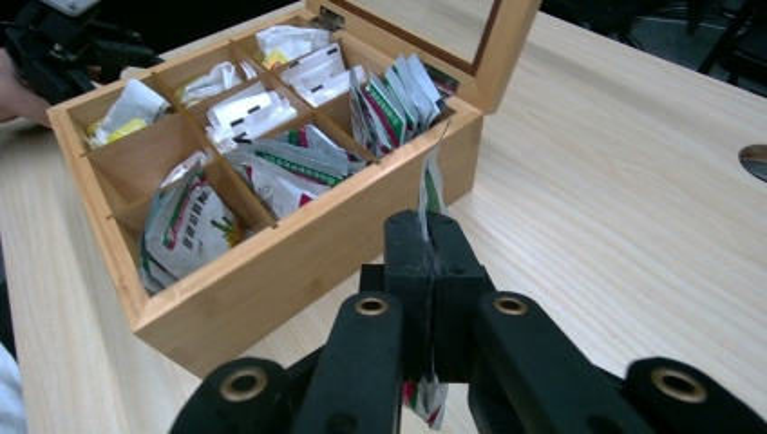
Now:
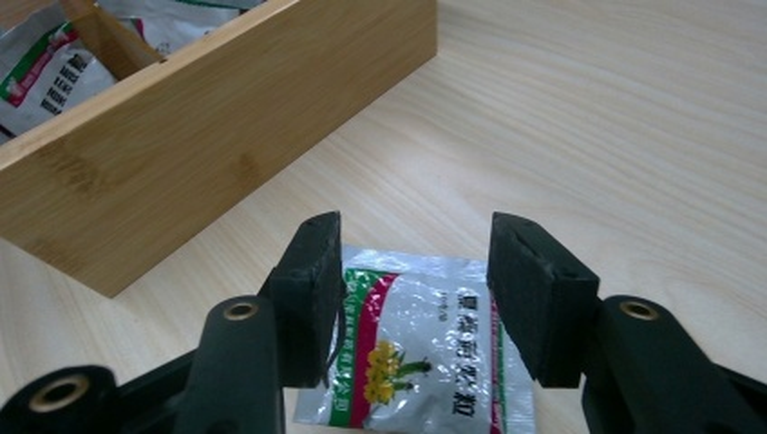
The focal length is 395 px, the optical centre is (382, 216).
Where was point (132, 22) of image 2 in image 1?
[244, 167]
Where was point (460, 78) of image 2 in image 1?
[489, 217]
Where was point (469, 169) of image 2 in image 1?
hidden
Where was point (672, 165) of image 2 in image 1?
[649, 331]
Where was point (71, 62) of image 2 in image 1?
[199, 198]
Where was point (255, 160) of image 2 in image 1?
[322, 281]
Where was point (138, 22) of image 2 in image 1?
[248, 168]
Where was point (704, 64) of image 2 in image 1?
[690, 236]
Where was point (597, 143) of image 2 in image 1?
[593, 300]
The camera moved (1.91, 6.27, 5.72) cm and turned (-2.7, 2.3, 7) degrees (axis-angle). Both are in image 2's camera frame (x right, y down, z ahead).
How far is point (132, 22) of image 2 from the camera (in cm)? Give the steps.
Same point in image 1: (244, 167)
Lens distortion: small
Corrected for the turn = (244, 167) rotated by (2.7, -2.3, -7) degrees = (219, 166)
Disparity in y = 166 − 22 = 144 px
Pixels from centre = 166 − 216 = -50 px
Depth = (focal length × move down − pixels from centre × move ahead) ÷ disparity = (395 × 6.27 − (-50) × 5.72) ÷ 144 = (2476.65 − (-286)) ÷ 144 = 2762.65 ÷ 144 = 19.2 cm
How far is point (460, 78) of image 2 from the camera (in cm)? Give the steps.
Same point in image 1: (489, 217)
Lens distortion: small
Corrected for the turn = (489, 217) rotated by (2.7, -2.3, -7) degrees = (471, 187)
Disparity in y = 187 − 78 = 109 px
Pixels from centre = 187 − 216 = -29 px
Depth = (focal length × move down − pixels from centre × move ahead) ÷ disparity = (395 × 6.27 − (-29) × 5.72) ÷ 109 = (2476.65 − (-165.88)) ÷ 109 = 2642.53 ÷ 109 = 24.2 cm
